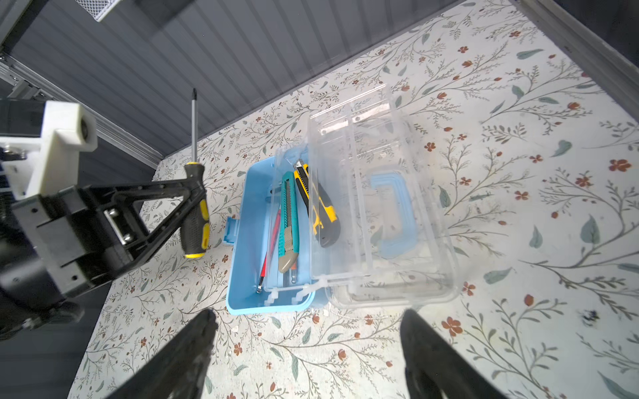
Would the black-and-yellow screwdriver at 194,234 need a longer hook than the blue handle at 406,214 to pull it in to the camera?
No
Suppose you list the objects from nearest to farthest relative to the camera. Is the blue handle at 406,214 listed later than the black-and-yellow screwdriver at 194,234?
Yes
